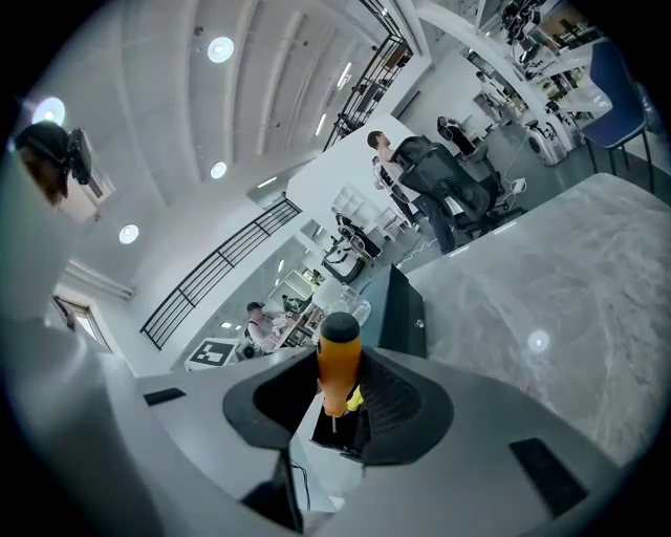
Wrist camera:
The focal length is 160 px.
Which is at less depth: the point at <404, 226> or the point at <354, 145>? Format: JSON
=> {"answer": "point at <354, 145>"}
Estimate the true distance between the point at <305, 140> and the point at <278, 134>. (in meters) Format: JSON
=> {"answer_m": 1.84}
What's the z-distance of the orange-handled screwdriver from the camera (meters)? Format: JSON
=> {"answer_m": 0.09}
